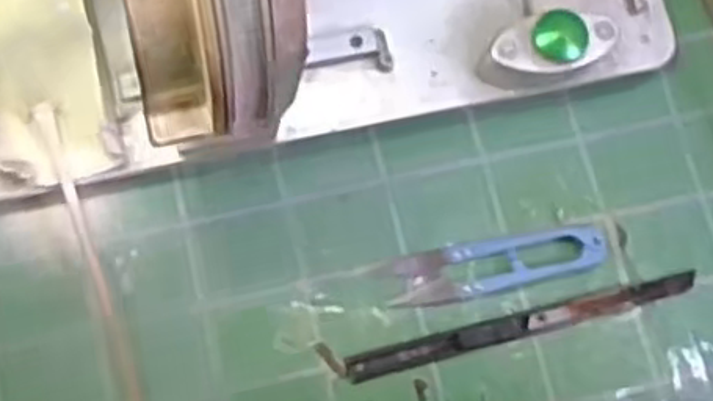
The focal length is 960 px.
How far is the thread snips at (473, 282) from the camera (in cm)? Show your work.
Opposite edges: (376, 274), (605, 234)
Actual span across the view ≈ 10.6 cm
Apparent span = √((605 - 376)² + (274 - 234)²) = 232 px
Depth = focal length × actual span / apparent span = 960 × 10.6 / 232 = 43.9 cm
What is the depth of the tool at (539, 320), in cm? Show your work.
Opposite edges: (341, 372), (696, 278)
Actual span across the view ≈ 16.5 cm
Apparent span = √((696 - 341)² + (372 - 278)²) = 367 px
Depth = focal length × actual span / apparent span = 960 × 16.5 / 367 = 43.2 cm
